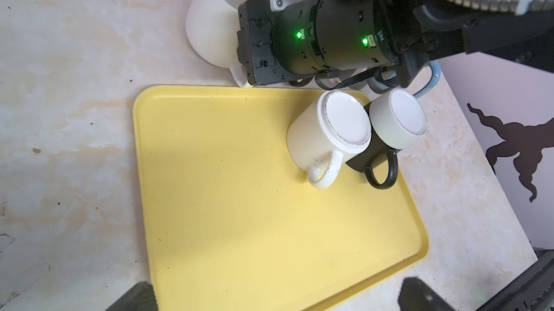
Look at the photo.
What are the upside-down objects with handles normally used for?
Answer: They are normally used for drinking hot drinks such as coffee or tea.
Report the distance the cream mug seen at 328,135 lies ahead of the fingertips along the gripper's heading. (in centimetres) No need to be exact.
Answer: around 21 cm
Quick one: is the cream mug seen at 328,135 leftward of the tool tip? (yes/no)
Answer: no
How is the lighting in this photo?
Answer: Bright and fairly even
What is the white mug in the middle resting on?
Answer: It is resting upside down on the yellow tray.
Are my finger tips less than 40 cm off from the white-based dark mug seen at 395,127? (yes/no)
Answer: yes
